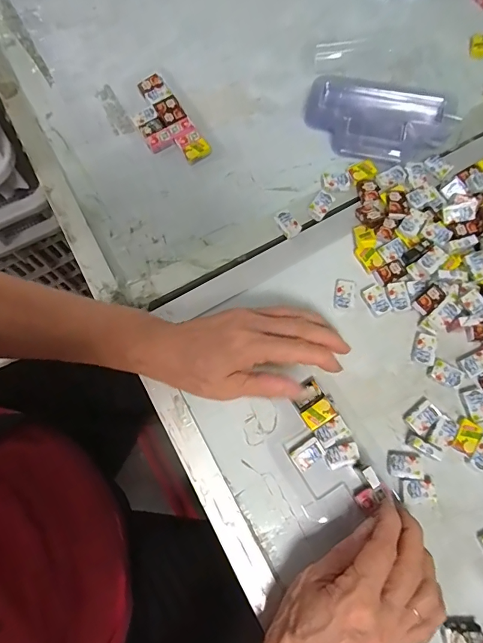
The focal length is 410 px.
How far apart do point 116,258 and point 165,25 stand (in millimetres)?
293

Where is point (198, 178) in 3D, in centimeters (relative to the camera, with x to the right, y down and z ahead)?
(-4.3, -14.5, 41.3)

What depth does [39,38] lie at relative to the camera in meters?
0.484

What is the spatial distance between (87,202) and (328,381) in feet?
0.966

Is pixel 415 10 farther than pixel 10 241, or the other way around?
pixel 10 241

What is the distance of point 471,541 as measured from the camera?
0.314 meters

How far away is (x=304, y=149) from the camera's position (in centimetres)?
42.2

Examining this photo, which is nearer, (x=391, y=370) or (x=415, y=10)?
(x=391, y=370)

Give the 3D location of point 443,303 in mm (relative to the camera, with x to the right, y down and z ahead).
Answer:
(173, -16, 351)

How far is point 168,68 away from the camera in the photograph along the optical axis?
457mm

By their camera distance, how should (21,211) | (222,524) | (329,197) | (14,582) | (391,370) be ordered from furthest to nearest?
(21,211) → (329,197) → (391,370) → (222,524) → (14,582)

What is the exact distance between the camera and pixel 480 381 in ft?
1.131

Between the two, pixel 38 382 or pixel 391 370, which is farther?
pixel 38 382

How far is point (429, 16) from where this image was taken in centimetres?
46.8

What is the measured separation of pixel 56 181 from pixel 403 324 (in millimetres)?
371

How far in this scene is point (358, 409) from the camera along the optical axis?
0.343 metres

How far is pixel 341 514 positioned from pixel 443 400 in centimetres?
12.7

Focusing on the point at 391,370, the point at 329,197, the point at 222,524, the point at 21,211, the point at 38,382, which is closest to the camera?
the point at 222,524

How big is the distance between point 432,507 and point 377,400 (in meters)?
0.089

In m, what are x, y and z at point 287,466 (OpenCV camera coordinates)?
(0.037, 0.118, 0.333)

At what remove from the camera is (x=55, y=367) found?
1.519 ft

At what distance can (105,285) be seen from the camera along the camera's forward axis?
15.01 inches

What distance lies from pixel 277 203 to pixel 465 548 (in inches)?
13.16
